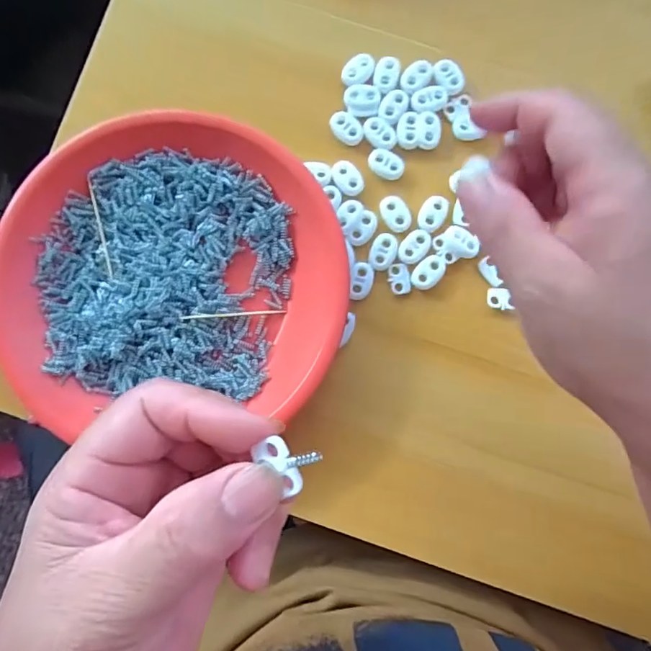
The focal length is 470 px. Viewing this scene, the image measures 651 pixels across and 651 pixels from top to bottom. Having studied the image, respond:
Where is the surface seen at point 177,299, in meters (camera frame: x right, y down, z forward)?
(-0.085, -0.015, 0.270)

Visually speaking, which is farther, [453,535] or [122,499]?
[453,535]

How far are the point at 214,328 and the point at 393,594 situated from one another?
18.3 cm

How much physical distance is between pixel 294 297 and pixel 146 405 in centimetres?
14.6

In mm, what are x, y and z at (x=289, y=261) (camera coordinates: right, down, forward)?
(-22, -38, 279)

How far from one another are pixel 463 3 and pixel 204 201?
0.337 meters

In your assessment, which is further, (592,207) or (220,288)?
(220,288)

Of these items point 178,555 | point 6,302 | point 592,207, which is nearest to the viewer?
point 178,555

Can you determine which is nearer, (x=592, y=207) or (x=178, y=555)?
(x=178, y=555)

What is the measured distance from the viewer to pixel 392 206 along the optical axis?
282 millimetres

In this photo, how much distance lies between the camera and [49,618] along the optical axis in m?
0.126

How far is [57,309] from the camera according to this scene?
0.268m

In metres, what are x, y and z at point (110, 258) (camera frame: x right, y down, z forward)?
(-0.124, -0.038, 0.271)

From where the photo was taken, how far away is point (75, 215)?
0.274 meters

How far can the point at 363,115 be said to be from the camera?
0.287 metres

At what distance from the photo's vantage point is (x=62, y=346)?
0.265 metres

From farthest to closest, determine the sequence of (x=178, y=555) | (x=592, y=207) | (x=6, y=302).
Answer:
1. (x=6, y=302)
2. (x=592, y=207)
3. (x=178, y=555)

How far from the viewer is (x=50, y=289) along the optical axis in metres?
0.269

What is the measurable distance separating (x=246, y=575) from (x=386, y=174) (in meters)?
0.227

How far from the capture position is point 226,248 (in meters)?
0.277

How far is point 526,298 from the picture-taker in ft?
0.548

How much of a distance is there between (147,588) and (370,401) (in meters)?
0.177

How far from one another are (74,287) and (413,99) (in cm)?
23.2
